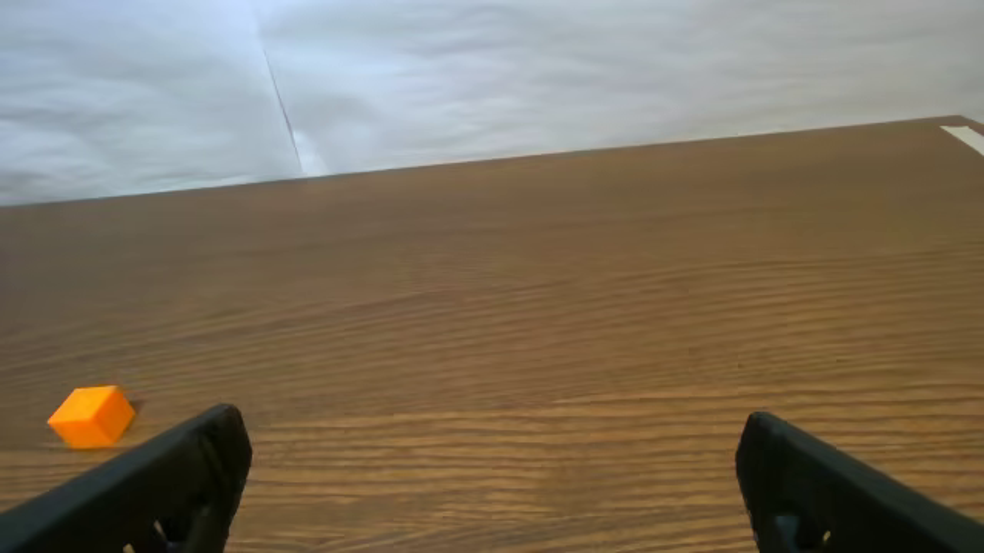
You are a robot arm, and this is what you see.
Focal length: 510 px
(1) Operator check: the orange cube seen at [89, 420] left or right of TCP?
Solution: left
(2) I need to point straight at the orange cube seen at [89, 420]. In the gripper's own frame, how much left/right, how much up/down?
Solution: 240 millimetres left and 139 millimetres down
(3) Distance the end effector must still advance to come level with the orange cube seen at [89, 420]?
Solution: 144 millimetres
